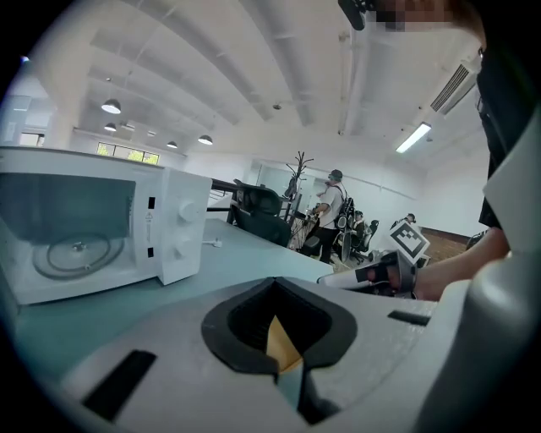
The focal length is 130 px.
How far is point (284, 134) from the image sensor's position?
402.5 cm

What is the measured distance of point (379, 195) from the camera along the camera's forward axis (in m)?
3.107

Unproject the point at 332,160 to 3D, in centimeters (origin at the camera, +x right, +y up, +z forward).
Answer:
(188.5, 174.1, 356.9)

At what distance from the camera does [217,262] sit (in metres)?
0.391

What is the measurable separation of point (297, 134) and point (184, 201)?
4.709 m

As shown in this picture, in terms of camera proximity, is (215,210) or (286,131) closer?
(215,210)

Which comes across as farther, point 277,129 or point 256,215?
point 277,129

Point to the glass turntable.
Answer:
(77, 252)

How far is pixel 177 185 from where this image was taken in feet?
0.637

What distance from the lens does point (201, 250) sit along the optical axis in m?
0.425

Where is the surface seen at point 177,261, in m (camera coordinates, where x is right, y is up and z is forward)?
(-0.201, -0.098, 0.231)

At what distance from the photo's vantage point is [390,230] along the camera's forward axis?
118.64 inches

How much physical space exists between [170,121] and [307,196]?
20.770ft

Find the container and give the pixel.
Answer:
[286, 345]

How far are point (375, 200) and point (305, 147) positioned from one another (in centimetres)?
274.9

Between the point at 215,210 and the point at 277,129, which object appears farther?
the point at 277,129

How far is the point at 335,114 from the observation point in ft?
9.192

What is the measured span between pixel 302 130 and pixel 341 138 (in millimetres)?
1305

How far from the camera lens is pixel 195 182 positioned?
22.5cm
